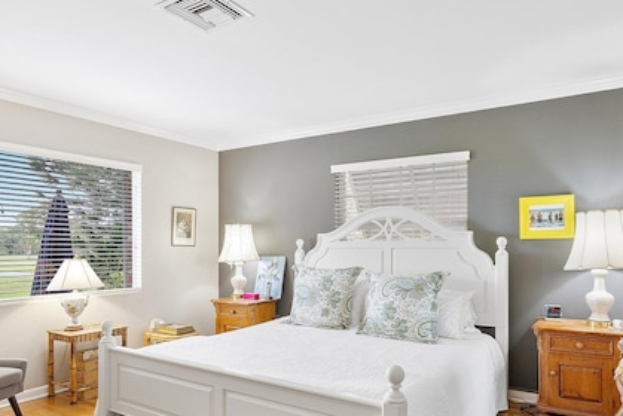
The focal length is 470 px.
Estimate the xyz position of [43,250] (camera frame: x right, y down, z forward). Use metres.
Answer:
(-2.27, 0.37, 3.96)

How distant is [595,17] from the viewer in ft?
8.41

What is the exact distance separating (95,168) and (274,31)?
8.24 ft

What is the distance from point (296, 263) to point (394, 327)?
1559 mm

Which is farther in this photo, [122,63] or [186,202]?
[186,202]

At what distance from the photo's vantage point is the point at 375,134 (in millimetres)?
4479

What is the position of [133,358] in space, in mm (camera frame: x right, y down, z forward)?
(-1121, 953, 2885)

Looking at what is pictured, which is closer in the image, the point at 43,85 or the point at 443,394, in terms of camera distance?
the point at 443,394

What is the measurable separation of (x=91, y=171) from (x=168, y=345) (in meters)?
2.03

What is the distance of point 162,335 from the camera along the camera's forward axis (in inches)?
171

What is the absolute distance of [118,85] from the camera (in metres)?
3.60

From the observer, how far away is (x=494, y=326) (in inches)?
141

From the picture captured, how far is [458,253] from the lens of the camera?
3.78 metres

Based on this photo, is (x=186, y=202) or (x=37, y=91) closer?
(x=37, y=91)

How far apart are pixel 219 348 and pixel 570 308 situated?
2.61 meters

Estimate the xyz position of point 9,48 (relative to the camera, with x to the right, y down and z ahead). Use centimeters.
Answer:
(-185, -97, 295)

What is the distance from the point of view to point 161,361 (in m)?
2.73

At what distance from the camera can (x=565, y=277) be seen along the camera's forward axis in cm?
349

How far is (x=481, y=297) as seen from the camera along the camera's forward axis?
3642 mm

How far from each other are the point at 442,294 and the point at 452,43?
1754 millimetres

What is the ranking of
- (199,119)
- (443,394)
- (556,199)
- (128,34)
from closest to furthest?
(443,394) < (128,34) < (556,199) < (199,119)

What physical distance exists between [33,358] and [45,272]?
0.71 metres

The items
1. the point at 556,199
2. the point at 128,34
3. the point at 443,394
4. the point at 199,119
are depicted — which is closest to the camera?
the point at 443,394
